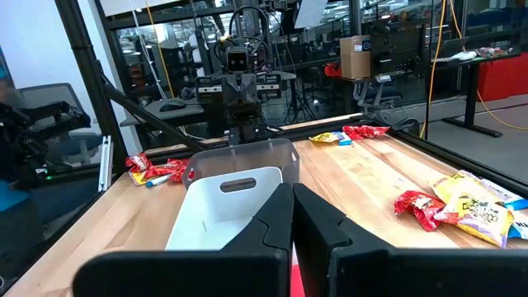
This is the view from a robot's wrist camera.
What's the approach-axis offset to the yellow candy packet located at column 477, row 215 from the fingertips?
192 mm
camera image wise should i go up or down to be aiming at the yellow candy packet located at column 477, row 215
down
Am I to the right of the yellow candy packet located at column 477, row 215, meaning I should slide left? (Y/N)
N
